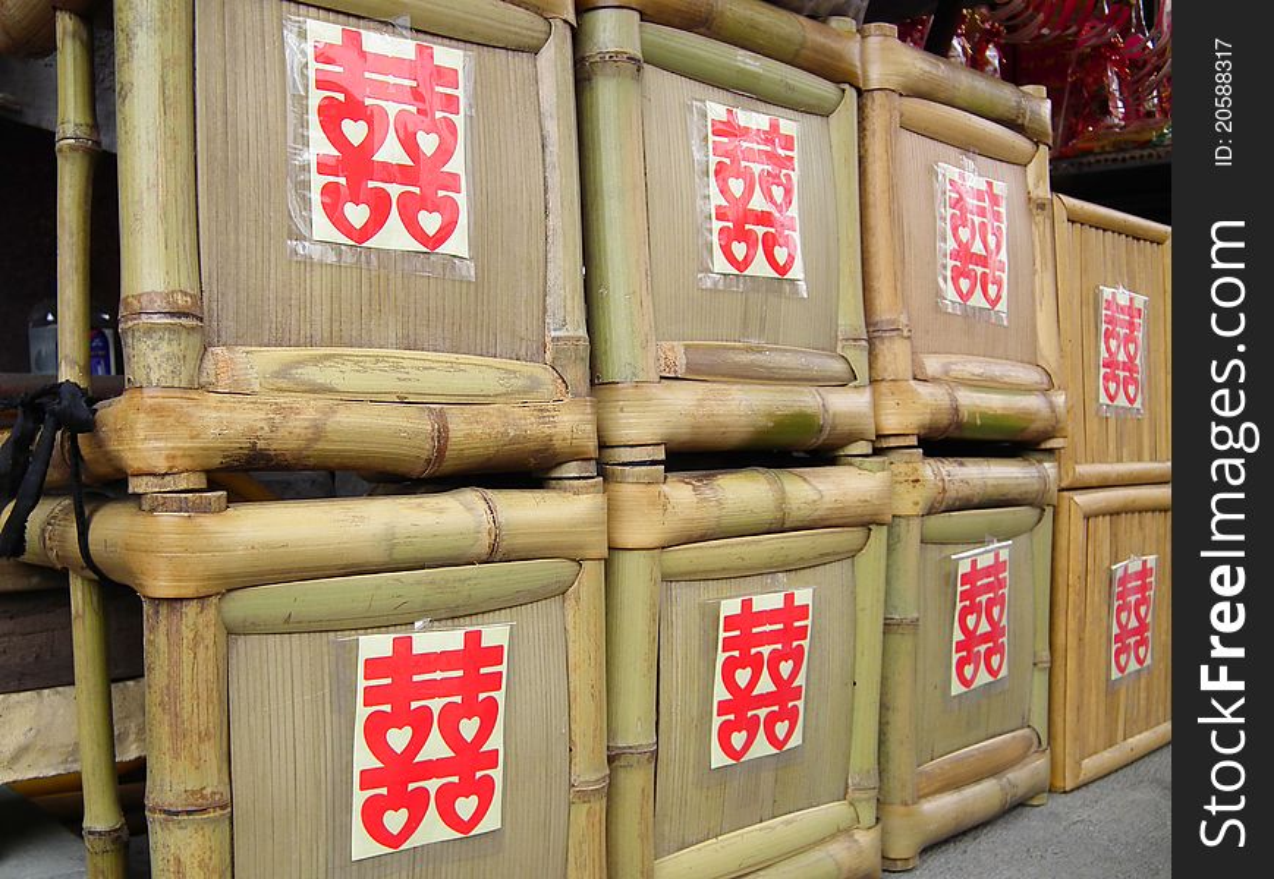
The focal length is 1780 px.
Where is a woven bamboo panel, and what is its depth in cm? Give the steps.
Location: (1085, 635)
Edges: (1100, 775), (1114, 488)
Apparent span = √((1114 − 1100)² + (775 − 488)²) = 287 px
True span ≈ 32.0 cm
Depth = focal length × true span ÷ apparent span = 1780 × 32.0 ÷ 287 = 198.5 cm
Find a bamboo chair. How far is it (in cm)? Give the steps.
Location: (903, 254)
Edges: (927, 54), (977, 438)
Apparent span = √((977 − 927)² + (438 − 54)²) = 387 px
True span ≈ 38.3 cm
Depth = focal length × true span ÷ apparent span = 1780 × 38.3 ÷ 387 = 176.2 cm
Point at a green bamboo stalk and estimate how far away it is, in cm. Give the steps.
Location: (738, 71)
Edges: (641, 38), (839, 103)
Apparent span = √((839 − 641)² + (103 − 38)²) = 208 px
True span ≈ 18.4 cm
Depth = focal length × true span ÷ apparent span = 1780 × 18.4 ÷ 208 = 157.5 cm
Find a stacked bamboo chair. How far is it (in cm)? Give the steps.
Location: (962, 435)
Edges: (944, 60), (968, 822)
Apparent span = √((968 − 944)² + (822 − 60)²) = 762 px
True span ≈ 76.5 cm
Depth = focal length × true span ÷ apparent span = 1780 × 76.5 ÷ 762 = 178.7 cm
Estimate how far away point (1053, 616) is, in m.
1.937
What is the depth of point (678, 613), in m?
1.518
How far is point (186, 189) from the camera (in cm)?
127.7
